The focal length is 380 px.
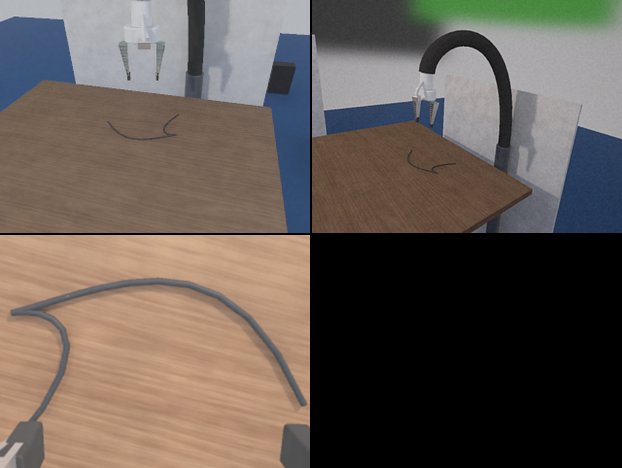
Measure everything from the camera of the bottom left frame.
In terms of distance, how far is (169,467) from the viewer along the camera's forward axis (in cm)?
35.5

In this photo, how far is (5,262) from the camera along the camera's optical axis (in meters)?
0.311

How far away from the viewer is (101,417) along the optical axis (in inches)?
13.45

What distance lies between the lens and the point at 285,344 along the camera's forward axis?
33.9 cm

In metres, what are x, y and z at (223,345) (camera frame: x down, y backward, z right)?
(-0.005, -0.336, 0.058)

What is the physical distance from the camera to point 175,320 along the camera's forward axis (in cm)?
32.9

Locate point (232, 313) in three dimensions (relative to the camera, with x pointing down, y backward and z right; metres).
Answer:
(-0.032, -0.331, 0.065)

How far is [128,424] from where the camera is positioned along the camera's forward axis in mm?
344

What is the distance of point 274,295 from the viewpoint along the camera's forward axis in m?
0.330

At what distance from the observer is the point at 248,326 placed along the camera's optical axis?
334 mm

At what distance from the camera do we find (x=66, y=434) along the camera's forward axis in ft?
1.124
